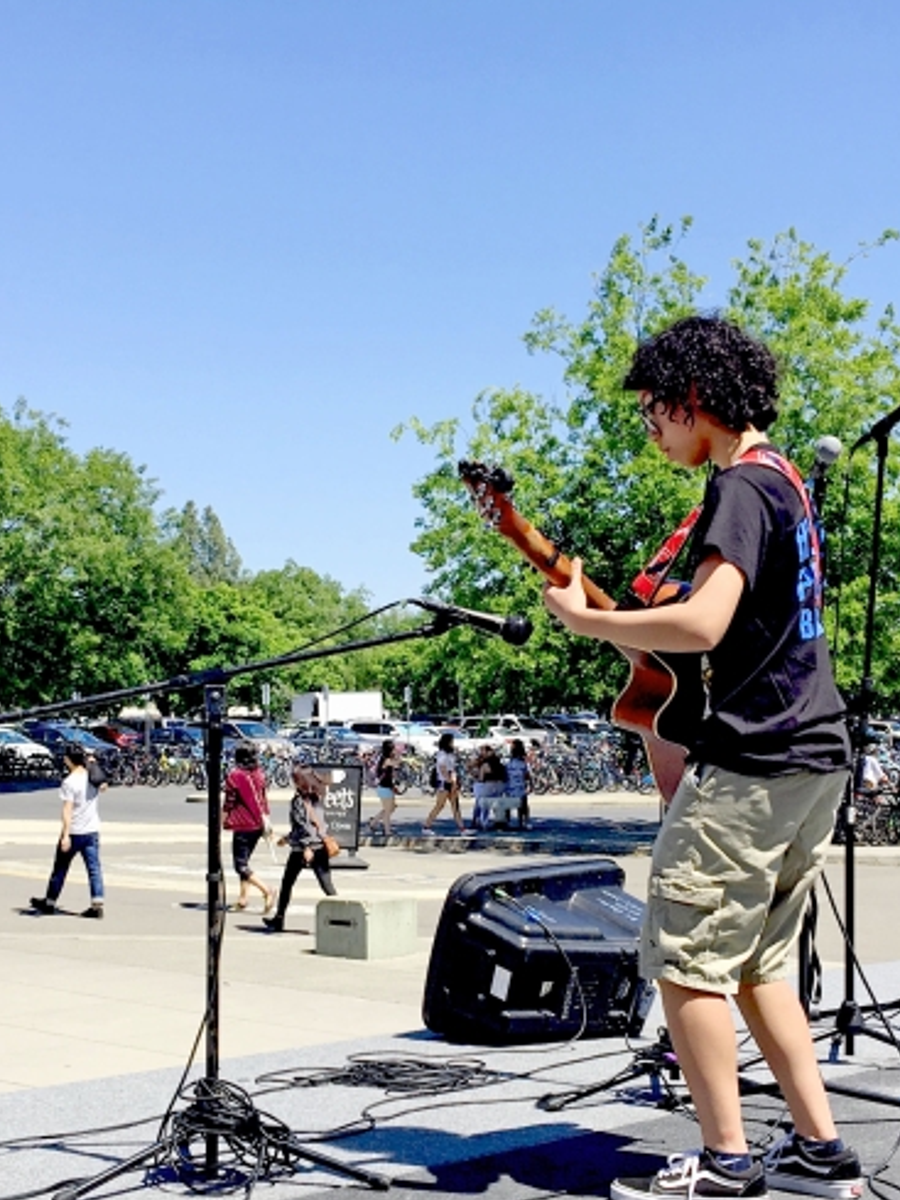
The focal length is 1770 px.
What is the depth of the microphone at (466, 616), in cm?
456.2
